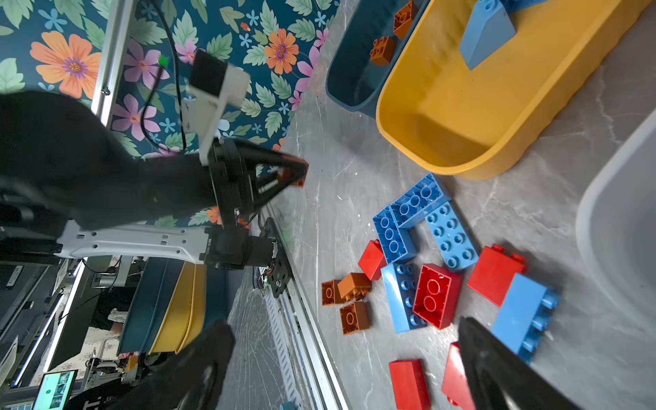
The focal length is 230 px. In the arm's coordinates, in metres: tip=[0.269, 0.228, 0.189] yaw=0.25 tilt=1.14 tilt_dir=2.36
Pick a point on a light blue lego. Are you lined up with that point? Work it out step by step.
Light blue lego: pixel (522, 320)
Spot straight below the gripper: (491, 322)
Gap right in the picture ≈ 0.031 m
Gap up in the picture ≈ 0.003 m
Picture right, in the arm's axes = (cos(yaw), sin(yaw)) = (cos(0.25), sin(0.25)) = (0.969, 0.247)
Picture up, in the arm's axes = (-sin(yaw), cos(yaw)) = (-0.247, 0.969)
Move = gap right × picture right + gap up × picture up = 0.031 × (0.969, 0.247) + 0.003 × (-0.247, 0.969) = (0.029, 0.011) m
New position = tip + move = (0.269, 0.228) + (0.029, 0.011) = (0.298, 0.239) m
Length of the move = √(0.029² + 0.011²) = 0.031 m
Lined up (within 0.02 m)? 0.031 ≥ 0.02, so no
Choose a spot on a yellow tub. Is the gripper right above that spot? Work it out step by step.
Yellow tub: pixel (463, 120)
Spot straight below the gripper: (491, 322)
Gap right in the picture ≈ 0.022 m (measured in the arm's xy plane; from this camera angle, the point appears left of the landing spot)
Gap up in the picture ≈ 0.191 m
Picture right, in the arm's axes = (cos(yaw), sin(yaw)) = (cos(0.25), sin(0.25)) = (0.969, 0.247)
Picture up, in the arm's axes = (-sin(yaw), cos(yaw)) = (-0.247, 0.969)
Move = gap right × picture right + gap up × picture up = 0.022 × (0.969, 0.247) + 0.191 × (-0.247, 0.969) = (-0.026, 0.191) m
New position = tip + move = (0.269, 0.228) + (-0.026, 0.191) = (0.243, 0.419) m
Length of the move = √((-0.026)² + 0.191²) = 0.193 m
Lined up (within 0.02 m)? 0.193 ≥ 0.02, so no
